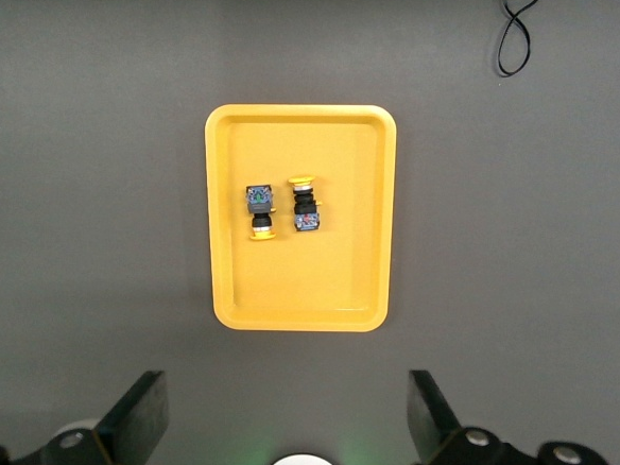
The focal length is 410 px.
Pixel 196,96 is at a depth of 592 mm.
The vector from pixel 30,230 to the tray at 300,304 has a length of 444 mm.
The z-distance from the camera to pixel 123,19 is 574 mm.
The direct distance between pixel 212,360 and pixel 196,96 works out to 418 mm.
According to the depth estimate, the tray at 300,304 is 652 mm from the camera.
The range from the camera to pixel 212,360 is 677 mm.
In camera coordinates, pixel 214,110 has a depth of 565 mm.
